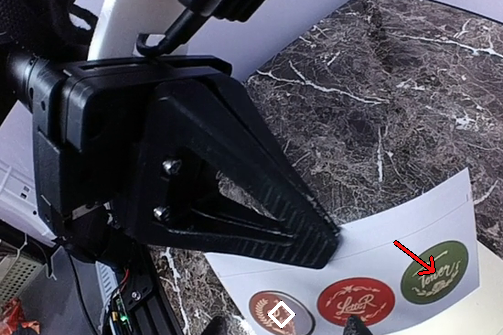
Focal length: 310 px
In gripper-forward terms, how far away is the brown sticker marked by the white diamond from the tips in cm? About 2.8 cm
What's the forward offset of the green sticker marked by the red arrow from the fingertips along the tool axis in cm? About 2.0 cm
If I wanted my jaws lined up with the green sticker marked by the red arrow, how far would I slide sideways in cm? Right 5.8 cm
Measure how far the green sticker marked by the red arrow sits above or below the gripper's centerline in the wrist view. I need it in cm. Up 0.4 cm
